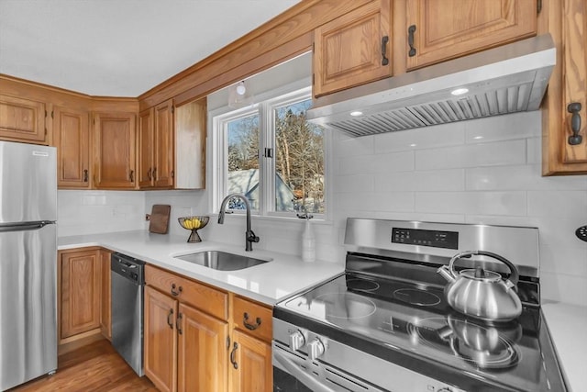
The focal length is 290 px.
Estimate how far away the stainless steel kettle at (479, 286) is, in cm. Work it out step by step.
Opposite edges: (437, 272), (518, 272)
True size ≈ 26.0 cm
Apparent size = 518 − 437 = 81 px
Distance = focal length × true size / apparent size = 290 × 26.0 / 81 = 93.1 cm
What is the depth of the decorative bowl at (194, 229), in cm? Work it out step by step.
Opposite edges: (177, 219), (209, 219)
True size ≈ 27.3 cm
Apparent size = 209 − 177 = 32 px
Distance = focal length × true size / apparent size = 290 × 27.3 / 32 = 247.4 cm
